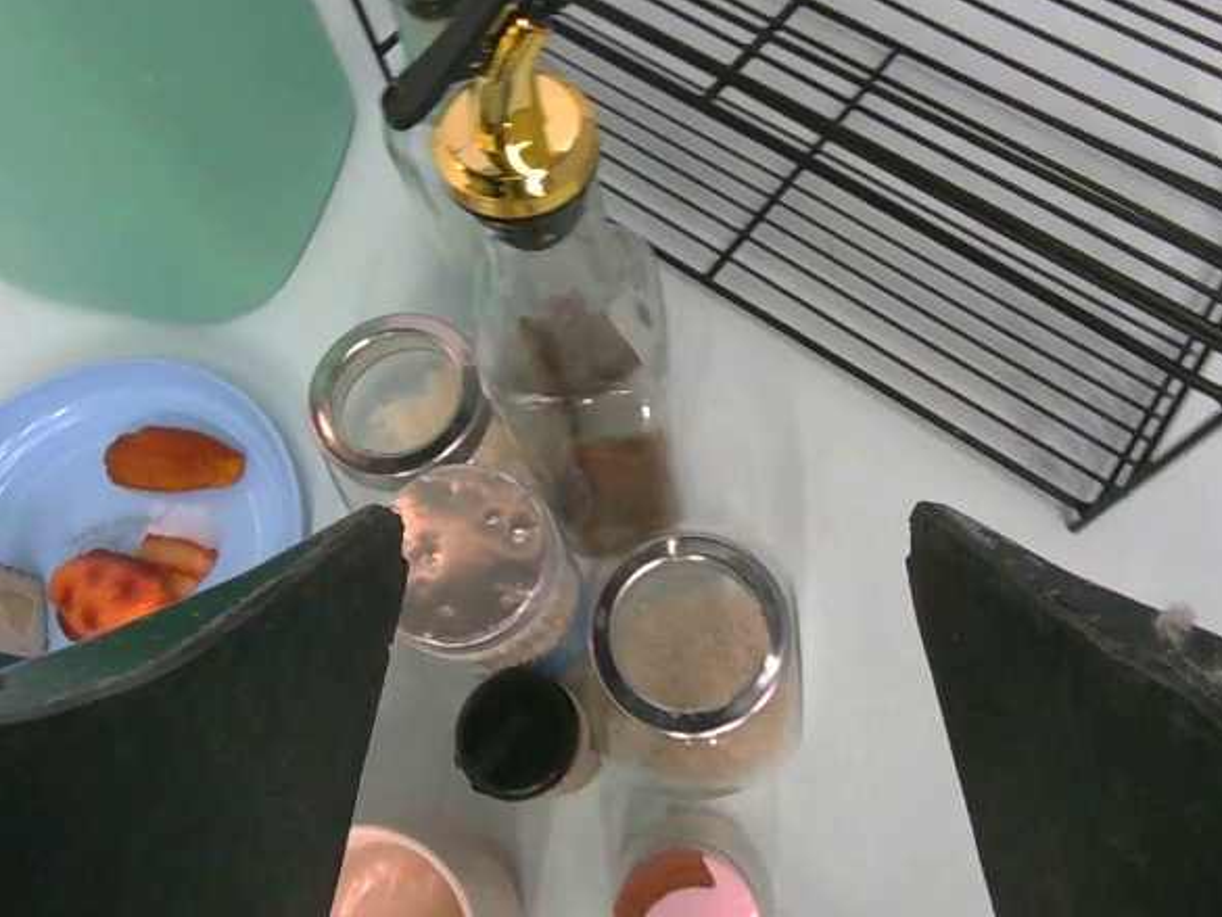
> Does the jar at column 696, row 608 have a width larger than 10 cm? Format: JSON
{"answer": false}
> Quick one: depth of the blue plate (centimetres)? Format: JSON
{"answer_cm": 43.7}
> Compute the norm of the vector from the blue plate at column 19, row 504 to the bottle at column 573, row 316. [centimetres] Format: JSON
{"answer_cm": 36.8}
